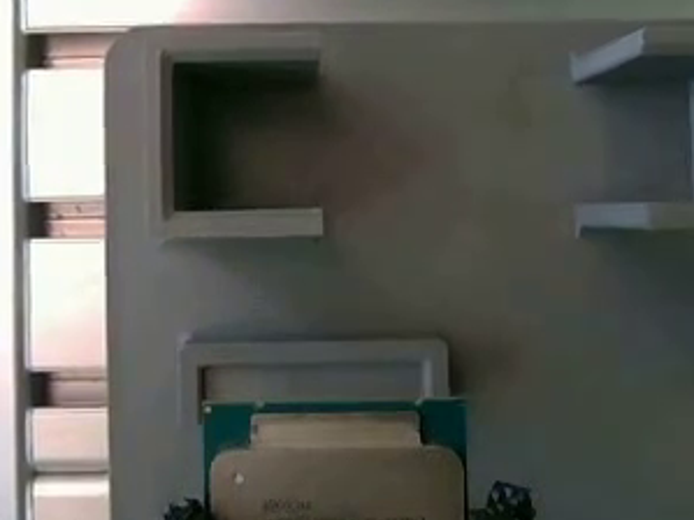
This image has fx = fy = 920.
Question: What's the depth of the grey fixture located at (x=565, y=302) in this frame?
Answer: 215 millimeters

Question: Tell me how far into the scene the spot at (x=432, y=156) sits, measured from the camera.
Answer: 211 millimeters

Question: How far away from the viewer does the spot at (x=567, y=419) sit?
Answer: 218 millimeters

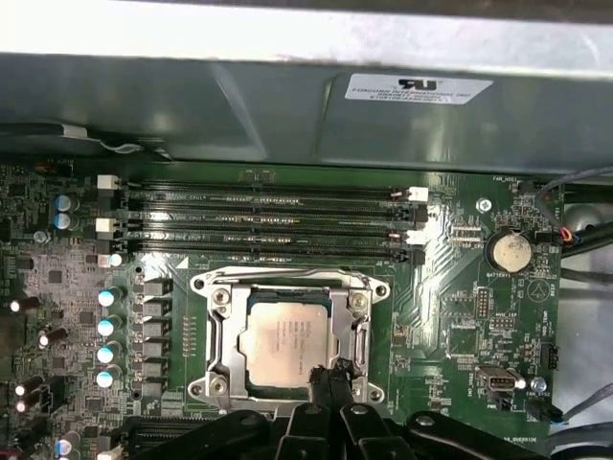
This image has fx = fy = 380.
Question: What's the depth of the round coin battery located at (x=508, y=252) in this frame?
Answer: 196 millimeters

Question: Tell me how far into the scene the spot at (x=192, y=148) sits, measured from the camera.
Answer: 177 millimeters

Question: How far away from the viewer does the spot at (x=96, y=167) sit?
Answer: 196 millimeters

